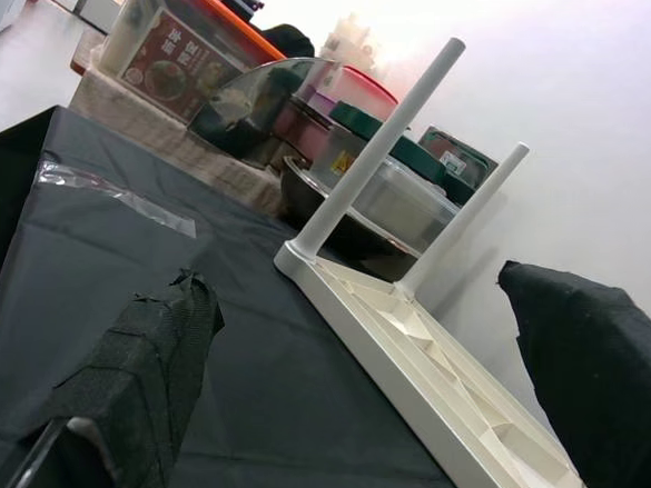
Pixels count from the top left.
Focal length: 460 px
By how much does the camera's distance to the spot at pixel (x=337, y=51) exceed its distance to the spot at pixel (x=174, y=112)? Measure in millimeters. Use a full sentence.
Along the optical axis, the spot at pixel (x=337, y=51) lies beyond the spot at pixel (x=174, y=112) by 345mm.
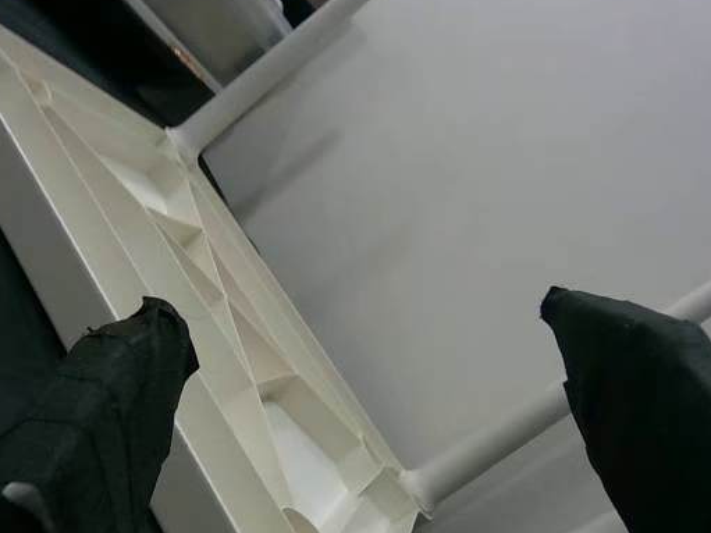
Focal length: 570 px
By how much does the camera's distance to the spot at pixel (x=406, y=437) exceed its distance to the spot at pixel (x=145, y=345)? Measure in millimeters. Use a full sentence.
Along the optical axis, the spot at pixel (x=406, y=437) lies beyond the spot at pixel (x=145, y=345) by 547mm.
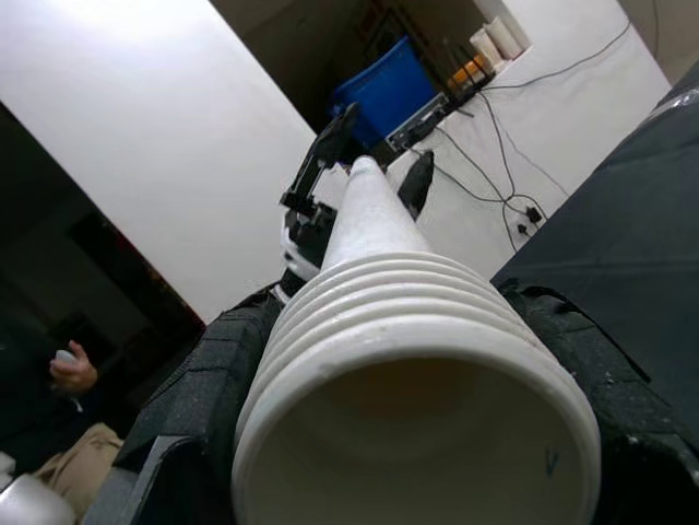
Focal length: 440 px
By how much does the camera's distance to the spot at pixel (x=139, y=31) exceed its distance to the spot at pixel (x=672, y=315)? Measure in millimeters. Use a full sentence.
Along the optical axis, the spot at pixel (x=139, y=31) lies beyond the spot at pixel (x=672, y=315) by 664mm.
